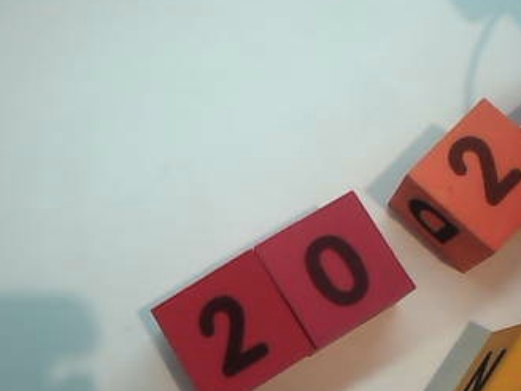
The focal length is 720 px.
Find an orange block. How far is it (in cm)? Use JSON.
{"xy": [488, 175], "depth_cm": 31.5}
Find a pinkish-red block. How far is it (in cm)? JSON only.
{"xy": [332, 266], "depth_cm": 30.5}
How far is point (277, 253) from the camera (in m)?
0.307
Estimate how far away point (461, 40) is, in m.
0.387
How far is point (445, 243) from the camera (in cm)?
34.1
